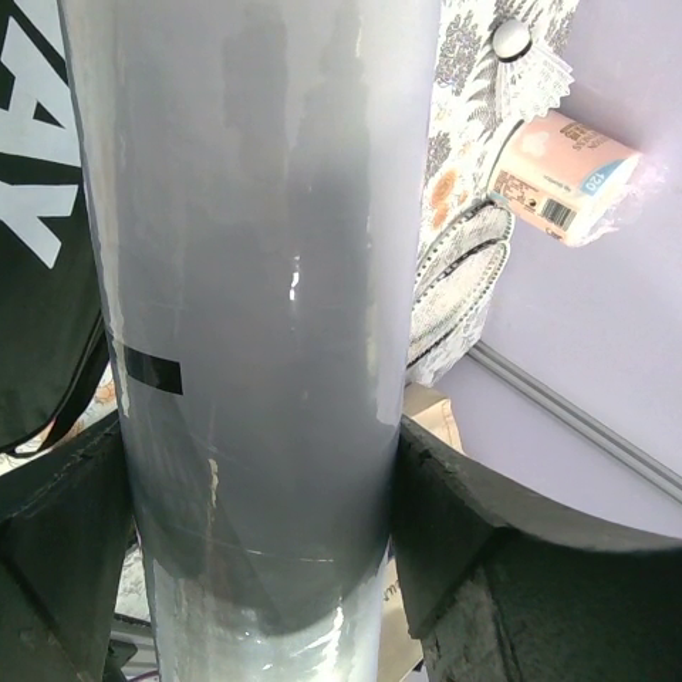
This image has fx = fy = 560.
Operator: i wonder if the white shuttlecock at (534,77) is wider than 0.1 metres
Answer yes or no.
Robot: no
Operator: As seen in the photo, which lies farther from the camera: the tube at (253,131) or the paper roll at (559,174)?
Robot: the paper roll
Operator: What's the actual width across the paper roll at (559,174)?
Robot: 0.122 metres
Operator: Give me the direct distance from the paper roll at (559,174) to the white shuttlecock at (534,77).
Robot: 0.121 metres
